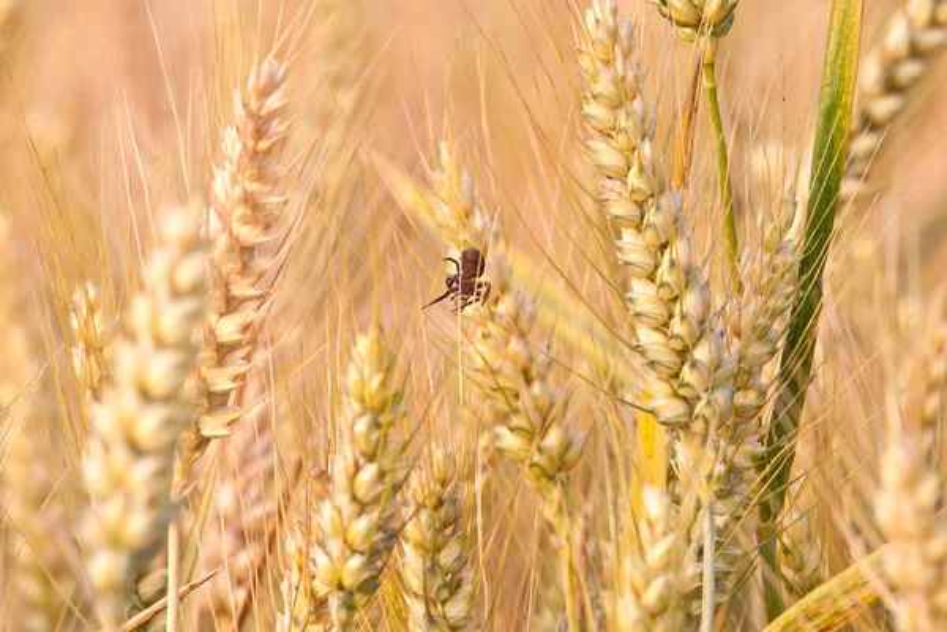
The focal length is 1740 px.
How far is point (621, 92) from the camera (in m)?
0.333
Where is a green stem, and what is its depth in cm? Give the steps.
Pixel: (722, 161)
Edge pixels: (709, 41), (737, 291)
Size in the image = √((737 - 709)² + (291 - 41)²) = 252 px
Physical size ≈ 4.8 cm
Depth = focal length · physical size / size in the image = 1740 · 4.8 / 252 = 33.1 cm
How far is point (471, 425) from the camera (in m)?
0.354
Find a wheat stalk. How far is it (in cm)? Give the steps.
Pixel: (142, 414)
Edge pixels: (104, 623), (183, 209)
Size in the image = √((183 - 104)² + (623 - 209)²) = 421 px
Physical size ≈ 6.4 cm
Depth = focal length · physical size / size in the image = 1740 · 6.4 / 421 = 26.5 cm
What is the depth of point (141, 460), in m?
0.263
